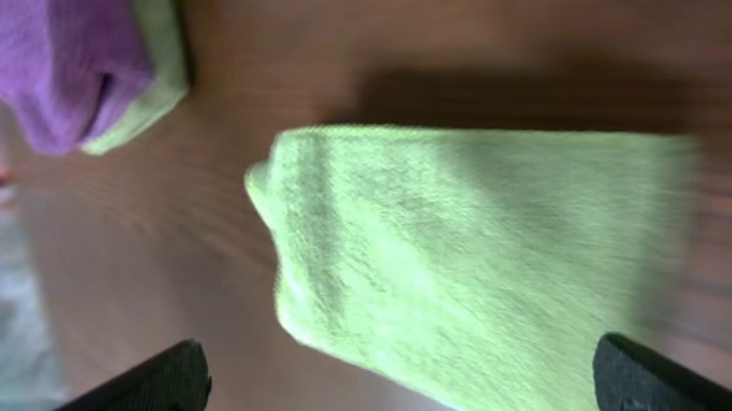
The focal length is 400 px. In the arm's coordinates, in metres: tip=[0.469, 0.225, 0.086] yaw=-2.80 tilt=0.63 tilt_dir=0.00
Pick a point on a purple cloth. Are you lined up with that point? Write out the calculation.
Purple cloth: at (76, 68)
Spot straight below the gripper: (497, 281)
Offset right in the image ~ -0.262 m
Offset up in the image ~ 0.090 m
Image right, in the arm's axes = (cos(yaw), sin(yaw)) = (cos(-2.80), sin(-2.80)) = (-0.942, -0.335)
Image up, in the arm's axes = (-sin(yaw), cos(yaw)) = (0.335, -0.942)
Move = offset right * image right + offset up * image up = -0.262 * (-0.942, -0.335) + 0.090 * (0.335, -0.942) = (0.277, 0.003) m
New position = tip + move = (0.469, 0.225) + (0.277, 0.003) = (0.746, 0.228) m
Length of the move = sqrt(0.277**2 + 0.003**2) = 0.277 m
Lined up (within 0.02 m)? 0.277 >= 0.02, so no
